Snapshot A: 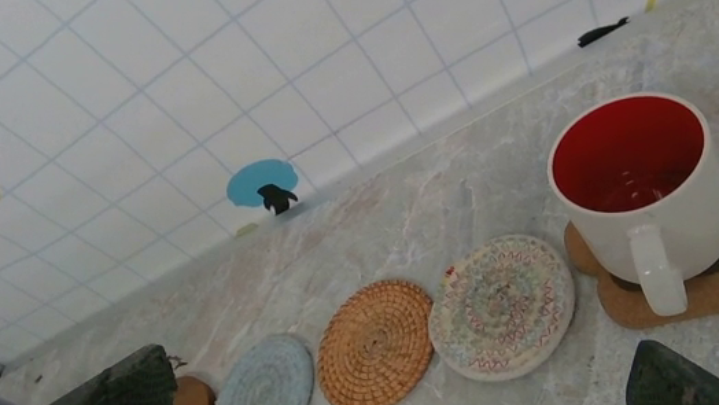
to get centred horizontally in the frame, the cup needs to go left.
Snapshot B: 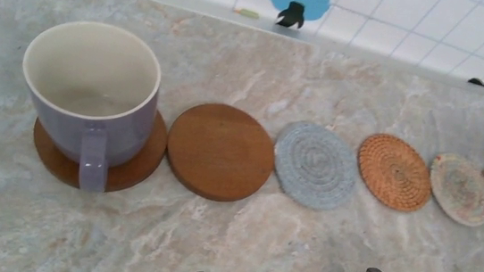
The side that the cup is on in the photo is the left.
